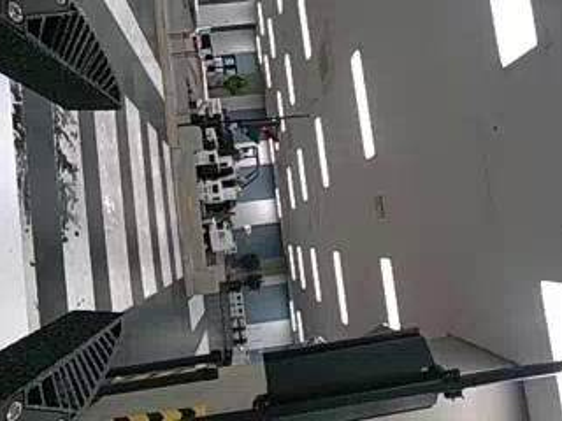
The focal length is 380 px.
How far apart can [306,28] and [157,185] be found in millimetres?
4034

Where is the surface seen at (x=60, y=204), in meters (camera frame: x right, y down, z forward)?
(-1.426, -0.039, 2.389)

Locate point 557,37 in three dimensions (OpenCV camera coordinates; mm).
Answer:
(1282, -805, 1815)

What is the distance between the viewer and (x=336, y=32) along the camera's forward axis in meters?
5.323

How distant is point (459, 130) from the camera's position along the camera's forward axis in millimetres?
2694

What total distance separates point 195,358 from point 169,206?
3.664m

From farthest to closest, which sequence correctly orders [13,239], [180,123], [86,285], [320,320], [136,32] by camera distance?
[320,320], [180,123], [136,32], [86,285], [13,239]

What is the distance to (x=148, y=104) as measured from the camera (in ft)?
17.209

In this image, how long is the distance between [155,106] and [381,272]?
4.036m

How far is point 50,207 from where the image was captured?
2243 millimetres

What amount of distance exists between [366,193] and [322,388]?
348.4cm

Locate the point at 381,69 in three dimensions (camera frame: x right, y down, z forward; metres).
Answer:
(1.015, -1.434, 3.896)

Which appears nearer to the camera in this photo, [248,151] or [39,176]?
[39,176]

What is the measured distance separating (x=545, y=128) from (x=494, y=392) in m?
1.548

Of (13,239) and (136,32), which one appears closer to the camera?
(13,239)

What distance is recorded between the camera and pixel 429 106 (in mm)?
3053

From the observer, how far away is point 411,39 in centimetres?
321.8

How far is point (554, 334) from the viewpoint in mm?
2037

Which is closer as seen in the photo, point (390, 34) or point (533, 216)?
point (533, 216)

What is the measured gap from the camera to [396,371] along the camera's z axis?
5.397ft

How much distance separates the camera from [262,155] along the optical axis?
12612 mm

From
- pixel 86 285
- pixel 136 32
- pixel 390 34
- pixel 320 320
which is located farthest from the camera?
pixel 320 320

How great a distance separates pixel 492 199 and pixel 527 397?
3.948 ft
